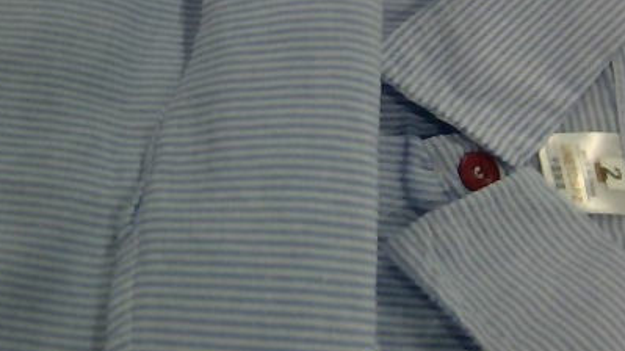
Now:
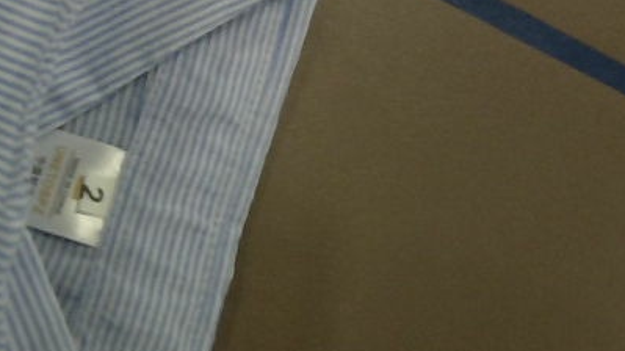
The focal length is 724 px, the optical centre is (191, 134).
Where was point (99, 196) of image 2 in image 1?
[618, 174]
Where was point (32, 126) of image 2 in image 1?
[537, 135]
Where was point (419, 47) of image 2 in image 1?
out of view
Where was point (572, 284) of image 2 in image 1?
out of view
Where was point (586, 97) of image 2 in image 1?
out of view
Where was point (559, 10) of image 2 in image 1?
out of view
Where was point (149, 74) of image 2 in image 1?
[608, 68]
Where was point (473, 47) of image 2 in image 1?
out of view
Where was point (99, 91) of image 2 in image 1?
[576, 92]
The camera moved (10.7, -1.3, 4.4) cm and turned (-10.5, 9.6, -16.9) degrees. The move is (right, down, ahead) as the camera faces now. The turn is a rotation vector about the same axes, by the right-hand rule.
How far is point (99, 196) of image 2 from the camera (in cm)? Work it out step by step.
Same point in image 1: (618, 174)
Lens distortion: small
Without the rotation = (618, 174) rotated by (10.5, -9.6, 16.9) degrees = (458, 140)
Disparity in x = 458 - 99 = 359 px
Pixels from centre = 458 - 191 = 267 px
Depth = (focal length * move right - pixels from centre * move ahead) / disparity = (724 * 10.7 - 267 * 4.4) / 359 = (7746.8 - 1174.8) / 359 = 6572 / 359 = 18.3 cm
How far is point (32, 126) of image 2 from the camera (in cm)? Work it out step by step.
Same point in image 1: (537, 135)
Lens distortion: small
Without the rotation = (537, 135) rotated by (10.5, -9.6, 16.9) degrees = (405, 85)
Disparity in x = 405 - 32 = 373 px
Pixels from centre = 405 - 191 = 214 px
Depth = (focal length * move right - pixels from centre * move ahead) / disparity = (724 * 10.7 - 214 * 4.4) / 373 = (7746.8 - 941.6) / 373 = 6805.2 / 373 = 18.2 cm
